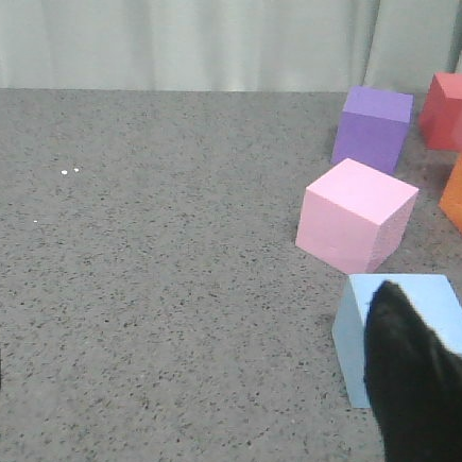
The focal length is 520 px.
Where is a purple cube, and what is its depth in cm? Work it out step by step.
Position in the image: (377, 116)
Edge pixels: (339, 123), (406, 135)
Size in pixels = sqrt((406 - 339)**2 + (135 - 123)**2) = 68 px
Actual size ~ 6.0 cm
Distance = focal length * actual size / size in pixels = 520 * 6.0 / 68 = 45.9 cm
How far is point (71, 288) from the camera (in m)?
0.394
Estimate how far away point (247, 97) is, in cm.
64.3
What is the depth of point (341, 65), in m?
0.640
